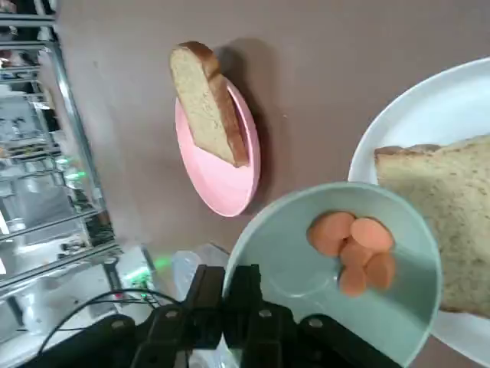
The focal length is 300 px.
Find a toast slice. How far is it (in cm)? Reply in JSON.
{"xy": [204, 99], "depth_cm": 33.4}
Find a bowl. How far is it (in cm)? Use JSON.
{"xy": [393, 318], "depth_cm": 16.0}
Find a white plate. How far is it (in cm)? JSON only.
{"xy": [445, 110], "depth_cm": 17.7}
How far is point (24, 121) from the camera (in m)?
4.075
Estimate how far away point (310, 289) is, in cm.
18.8
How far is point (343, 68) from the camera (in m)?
0.231
